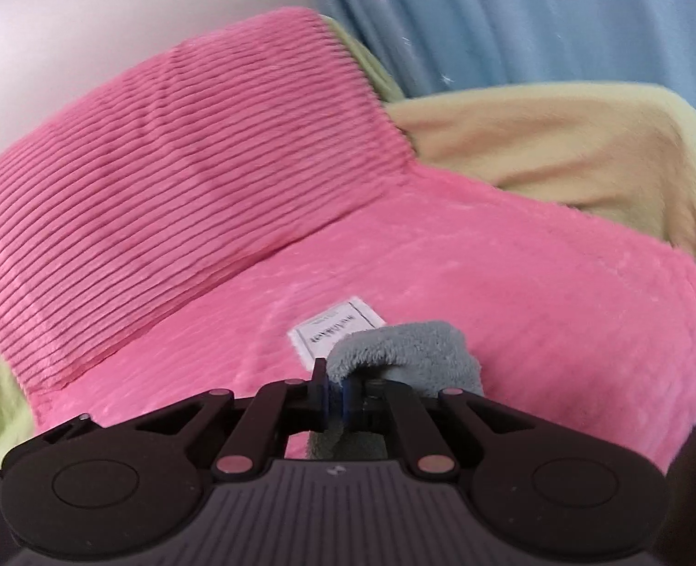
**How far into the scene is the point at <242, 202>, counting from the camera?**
About 49.1 cm.

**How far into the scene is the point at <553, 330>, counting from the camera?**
About 23.9 cm.

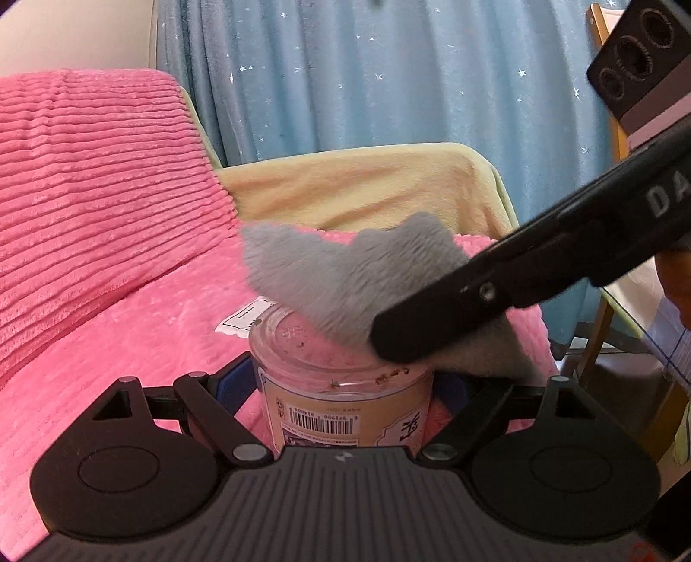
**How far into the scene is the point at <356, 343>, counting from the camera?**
About 10.4 cm.

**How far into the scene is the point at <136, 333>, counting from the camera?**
About 29.9 cm.

